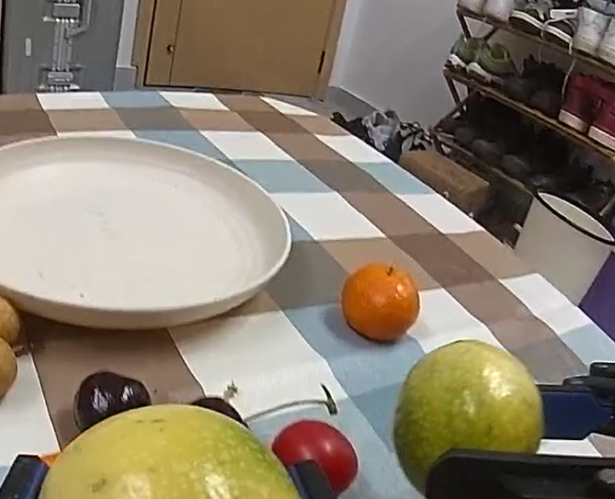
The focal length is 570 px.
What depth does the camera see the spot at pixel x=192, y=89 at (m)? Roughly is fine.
2.60 m
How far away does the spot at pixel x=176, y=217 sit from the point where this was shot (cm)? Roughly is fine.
39 cm
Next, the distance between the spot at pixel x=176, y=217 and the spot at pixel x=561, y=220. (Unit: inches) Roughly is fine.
50 in
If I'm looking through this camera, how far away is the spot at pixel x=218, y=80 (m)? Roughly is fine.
2.66 m
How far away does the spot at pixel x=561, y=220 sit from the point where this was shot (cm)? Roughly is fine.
139 cm
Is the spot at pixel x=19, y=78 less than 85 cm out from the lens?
No
